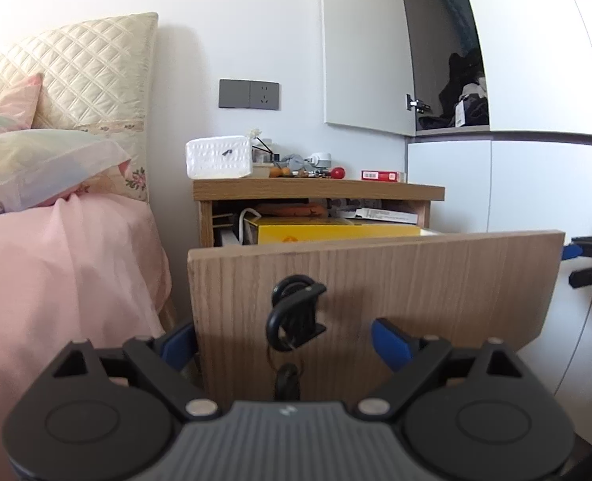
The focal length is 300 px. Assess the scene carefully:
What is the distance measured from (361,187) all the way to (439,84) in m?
0.884

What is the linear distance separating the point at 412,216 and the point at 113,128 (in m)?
0.635

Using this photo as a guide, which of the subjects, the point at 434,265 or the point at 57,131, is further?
the point at 57,131

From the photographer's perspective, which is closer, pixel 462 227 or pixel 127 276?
pixel 127 276

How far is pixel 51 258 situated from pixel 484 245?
280mm

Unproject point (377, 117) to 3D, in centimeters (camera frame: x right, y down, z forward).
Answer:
(26.6, -40.4, 87.1)

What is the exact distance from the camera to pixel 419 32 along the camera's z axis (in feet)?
2.777

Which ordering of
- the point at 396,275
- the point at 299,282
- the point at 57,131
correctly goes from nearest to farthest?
1. the point at 299,282
2. the point at 396,275
3. the point at 57,131

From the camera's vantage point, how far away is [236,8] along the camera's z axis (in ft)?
2.169

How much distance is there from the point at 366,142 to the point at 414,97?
10.80 inches

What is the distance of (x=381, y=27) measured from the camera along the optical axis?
0.800 metres

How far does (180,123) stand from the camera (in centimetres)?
69.4

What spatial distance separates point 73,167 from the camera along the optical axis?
0.986 feet

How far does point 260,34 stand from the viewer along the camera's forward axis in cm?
70.9

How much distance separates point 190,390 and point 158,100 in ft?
2.617

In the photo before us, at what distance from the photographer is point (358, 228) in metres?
0.395

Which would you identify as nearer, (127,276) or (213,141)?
(127,276)

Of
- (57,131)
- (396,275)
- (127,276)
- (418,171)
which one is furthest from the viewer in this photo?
(418,171)

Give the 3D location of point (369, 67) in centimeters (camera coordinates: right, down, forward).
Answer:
(24.4, -57.4, 82.3)

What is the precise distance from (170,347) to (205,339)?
23 mm

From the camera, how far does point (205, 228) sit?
36.4 centimetres

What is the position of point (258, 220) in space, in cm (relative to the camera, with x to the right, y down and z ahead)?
(-5.0, -2.6, 38.8)

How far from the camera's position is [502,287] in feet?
0.594
